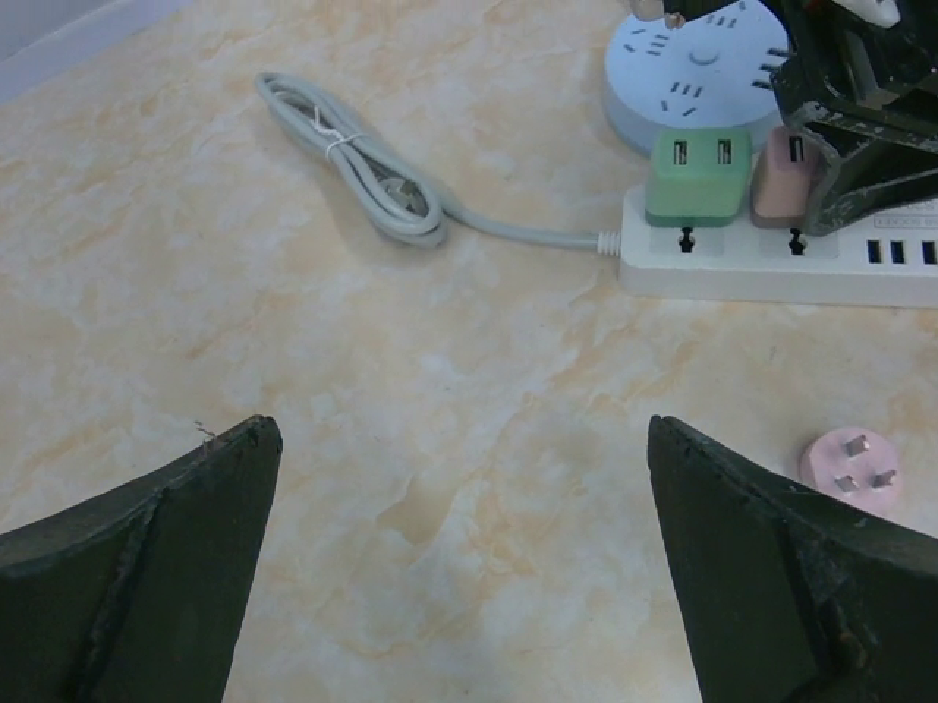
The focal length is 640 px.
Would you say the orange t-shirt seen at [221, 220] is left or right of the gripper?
I don't see an orange t-shirt.
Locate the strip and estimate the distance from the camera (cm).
[803, 257], 28.8 centimetres
